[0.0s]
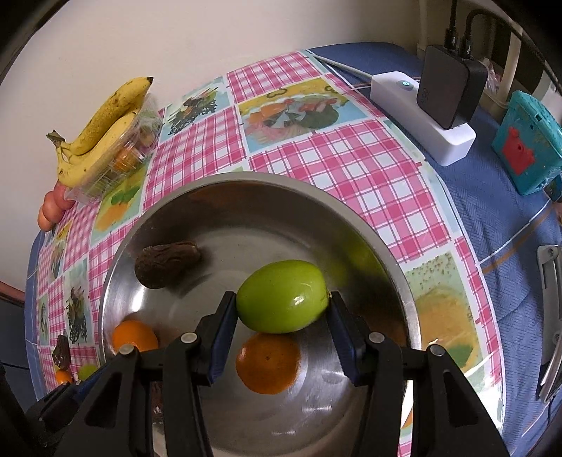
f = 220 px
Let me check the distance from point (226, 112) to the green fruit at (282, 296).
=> approximately 242 mm
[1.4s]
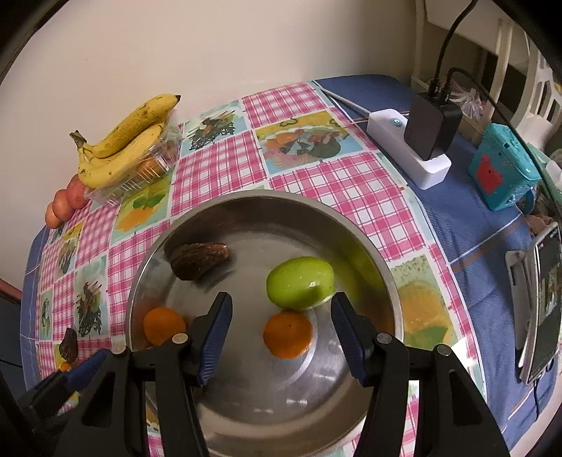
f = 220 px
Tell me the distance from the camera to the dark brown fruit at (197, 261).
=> approximately 184 mm
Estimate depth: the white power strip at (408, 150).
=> approximately 192 mm
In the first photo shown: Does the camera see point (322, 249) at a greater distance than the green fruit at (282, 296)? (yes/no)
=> yes
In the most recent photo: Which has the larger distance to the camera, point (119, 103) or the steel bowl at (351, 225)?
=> point (119, 103)
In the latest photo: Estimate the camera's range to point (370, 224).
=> approximately 189 mm
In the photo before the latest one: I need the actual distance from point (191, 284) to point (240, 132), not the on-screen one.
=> approximately 152 mm
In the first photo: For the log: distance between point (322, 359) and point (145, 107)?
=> approximately 350 mm
